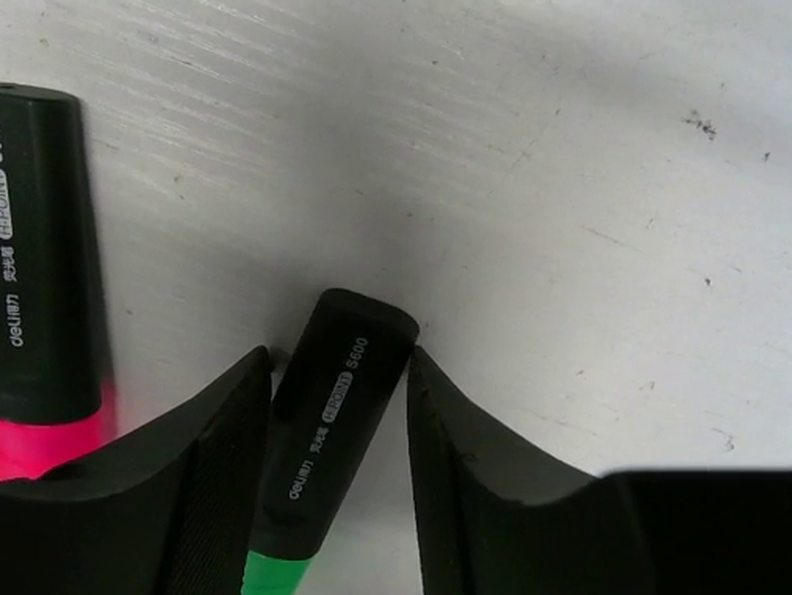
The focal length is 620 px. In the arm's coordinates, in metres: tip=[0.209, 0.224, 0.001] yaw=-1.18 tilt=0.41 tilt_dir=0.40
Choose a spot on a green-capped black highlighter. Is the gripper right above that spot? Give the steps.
Green-capped black highlighter: pixel (357, 340)
Going straight down, the gripper lands at: (337, 362)
Error right in the picture ≈ 0.005 m
Error up in the picture ≈ 0.011 m
Picture right, in the arm's axes = (cos(yaw), sin(yaw)) = (cos(-1.18), sin(-1.18)) = (0.381, -0.925)
Picture up, in the arm's axes = (-sin(yaw), cos(yaw)) = (0.925, 0.381)
Move = error right × picture right + error up × picture up = 0.005 × (0.381, -0.925) + 0.011 × (0.925, 0.381) = (0.012, 0.000) m
Target = tip + move = (0.209, 0.224) + (0.012, 0.000) = (0.221, 0.224) m
Length of the move = √(0.012² + 0.000²) = 0.012 m
Lined up (within 0.02 m)? 0.012 < 0.02, so yes
